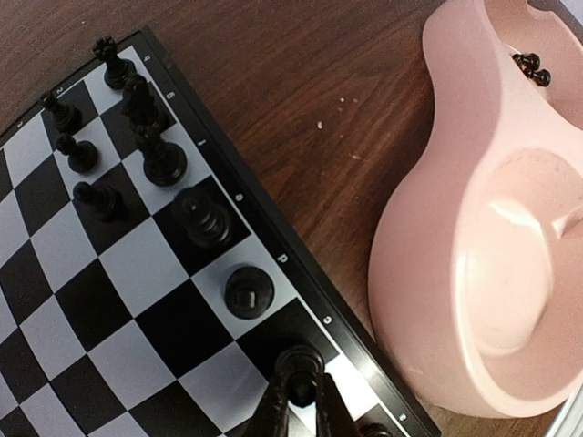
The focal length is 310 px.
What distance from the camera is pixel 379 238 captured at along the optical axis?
14.4 cm

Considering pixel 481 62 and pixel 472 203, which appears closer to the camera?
pixel 472 203

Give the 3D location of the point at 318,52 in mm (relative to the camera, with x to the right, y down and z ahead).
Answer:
(11, -105, 163)

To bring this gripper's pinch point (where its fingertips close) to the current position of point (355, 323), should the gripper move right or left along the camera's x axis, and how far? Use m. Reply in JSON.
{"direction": "right", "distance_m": 0.023}

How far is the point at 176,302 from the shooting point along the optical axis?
0.12 m

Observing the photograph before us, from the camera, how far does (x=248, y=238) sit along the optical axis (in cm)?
12.5

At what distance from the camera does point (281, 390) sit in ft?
0.26

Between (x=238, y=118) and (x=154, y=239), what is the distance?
0.245 ft

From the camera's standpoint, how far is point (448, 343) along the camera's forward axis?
0.10 metres

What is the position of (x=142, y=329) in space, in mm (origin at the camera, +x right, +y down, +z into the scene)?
(-66, 43, 113)

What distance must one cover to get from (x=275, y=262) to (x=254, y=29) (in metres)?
0.14

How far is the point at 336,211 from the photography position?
14.9cm

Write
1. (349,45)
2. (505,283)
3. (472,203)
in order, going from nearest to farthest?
1. (472,203)
2. (505,283)
3. (349,45)

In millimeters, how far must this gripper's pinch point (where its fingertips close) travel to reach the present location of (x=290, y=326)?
32

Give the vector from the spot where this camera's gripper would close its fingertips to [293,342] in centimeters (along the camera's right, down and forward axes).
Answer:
(-0.4, -0.5, 2.8)

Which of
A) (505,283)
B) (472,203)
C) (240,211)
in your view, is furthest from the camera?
(505,283)

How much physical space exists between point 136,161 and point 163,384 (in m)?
0.10

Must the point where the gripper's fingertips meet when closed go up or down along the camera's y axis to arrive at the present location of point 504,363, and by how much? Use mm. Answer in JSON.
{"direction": "down", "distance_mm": 21}

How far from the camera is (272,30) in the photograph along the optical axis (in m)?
0.16

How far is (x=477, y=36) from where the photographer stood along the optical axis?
131 mm

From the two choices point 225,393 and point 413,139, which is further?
point 413,139

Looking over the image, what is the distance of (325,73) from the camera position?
161mm

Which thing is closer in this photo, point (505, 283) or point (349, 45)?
point (505, 283)

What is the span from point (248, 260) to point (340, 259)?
0.05m

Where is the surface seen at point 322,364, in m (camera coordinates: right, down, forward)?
(0.008, 0.053, 0.111)

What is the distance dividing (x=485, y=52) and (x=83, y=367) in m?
0.26

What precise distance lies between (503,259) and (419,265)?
0.08m
